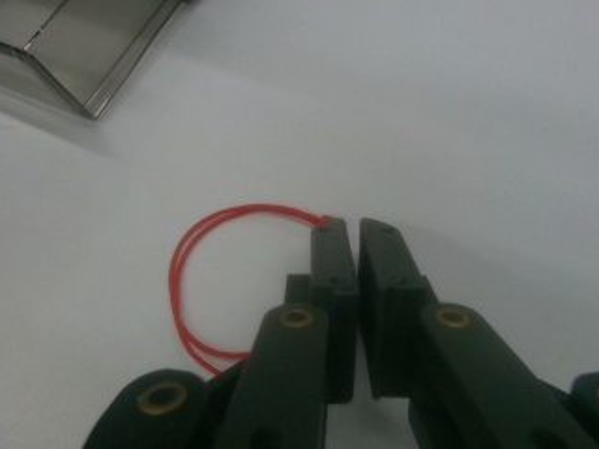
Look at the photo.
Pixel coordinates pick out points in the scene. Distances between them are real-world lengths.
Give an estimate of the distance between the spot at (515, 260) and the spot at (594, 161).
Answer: 0.043 meters
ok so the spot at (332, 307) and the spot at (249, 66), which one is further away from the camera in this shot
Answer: the spot at (249, 66)
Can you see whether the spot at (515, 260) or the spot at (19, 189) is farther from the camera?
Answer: the spot at (19, 189)
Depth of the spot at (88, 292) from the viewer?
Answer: 0.122 meters
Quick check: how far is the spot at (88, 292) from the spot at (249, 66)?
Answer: 0.094 meters
